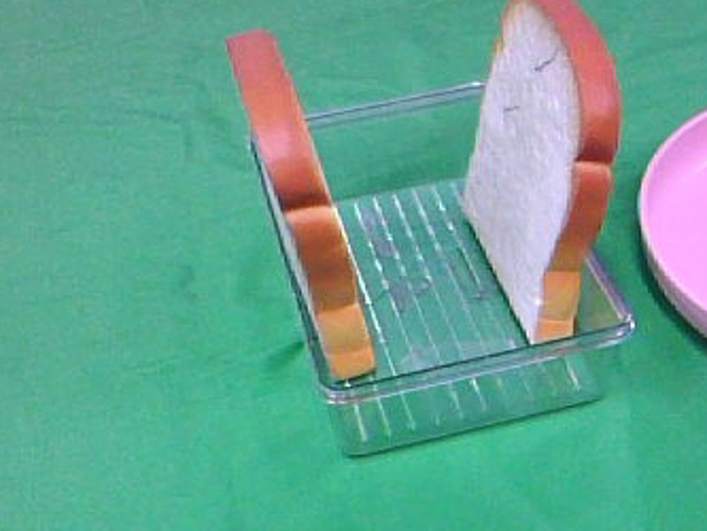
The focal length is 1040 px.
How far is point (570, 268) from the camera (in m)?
0.441
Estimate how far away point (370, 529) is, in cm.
42.5
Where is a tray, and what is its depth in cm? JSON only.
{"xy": [459, 366], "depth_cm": 41.9}
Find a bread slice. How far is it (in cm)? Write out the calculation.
Location: (548, 136)
Opposite edges: (514, 309), (575, 3)
Size in pixels = √((575 - 514)² + (309 - 3)²) = 312 px
Real size ≈ 13.7 cm
Distance = focal length × real size / size in pixels = 1040 × 13.7 / 312 = 45.7 cm
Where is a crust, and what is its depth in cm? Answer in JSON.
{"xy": [595, 69], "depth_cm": 39.3}
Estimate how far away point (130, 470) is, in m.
0.451
